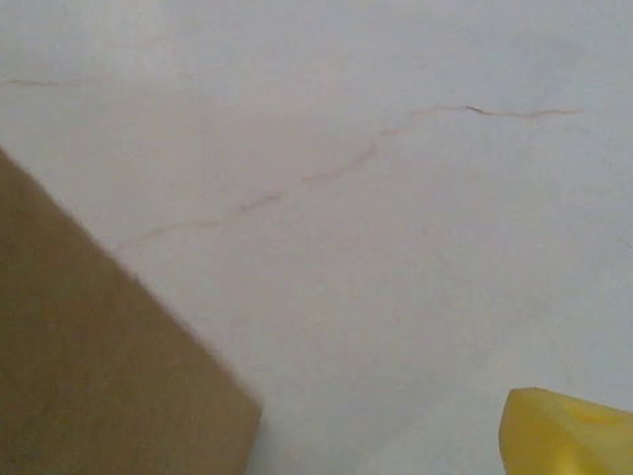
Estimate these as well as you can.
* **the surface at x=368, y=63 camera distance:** 9.6 in.
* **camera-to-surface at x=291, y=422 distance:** 6.1 in.
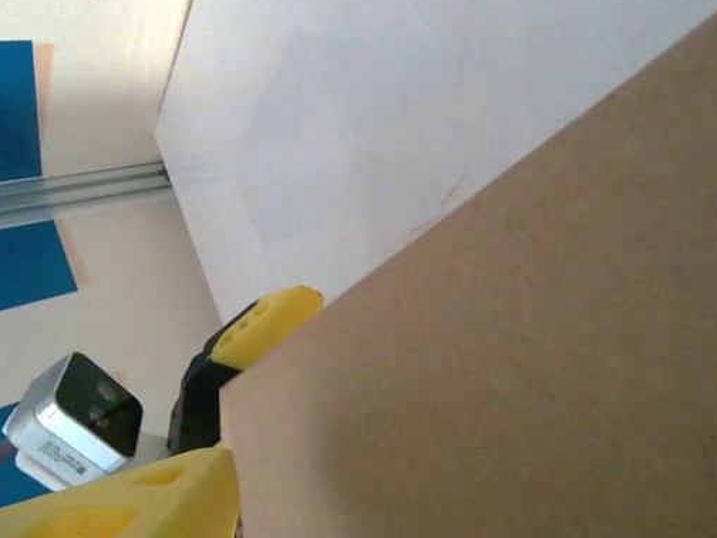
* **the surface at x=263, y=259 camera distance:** 20.7 in.
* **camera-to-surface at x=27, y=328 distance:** 26.5 in.
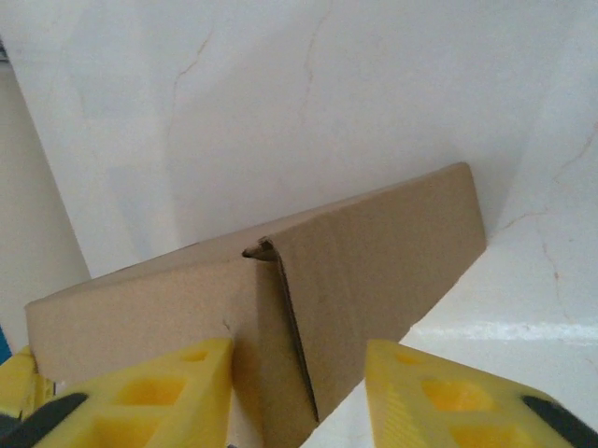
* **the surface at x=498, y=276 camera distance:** 8.2 in.
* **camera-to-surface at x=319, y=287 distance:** 3.8 in.
